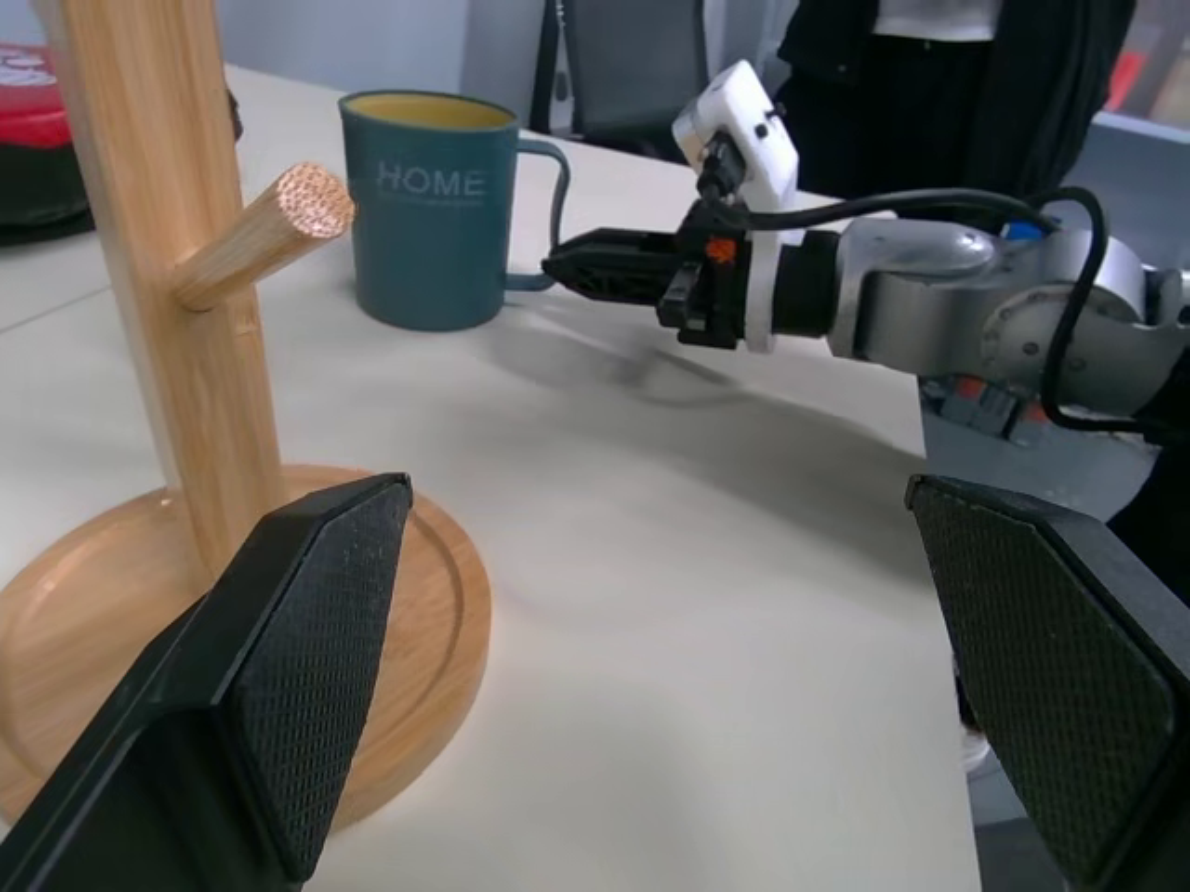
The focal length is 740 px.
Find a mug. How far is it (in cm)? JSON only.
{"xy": [432, 157], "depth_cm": 31.2}
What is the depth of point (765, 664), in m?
0.22
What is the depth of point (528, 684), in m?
0.20
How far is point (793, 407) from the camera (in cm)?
35.4
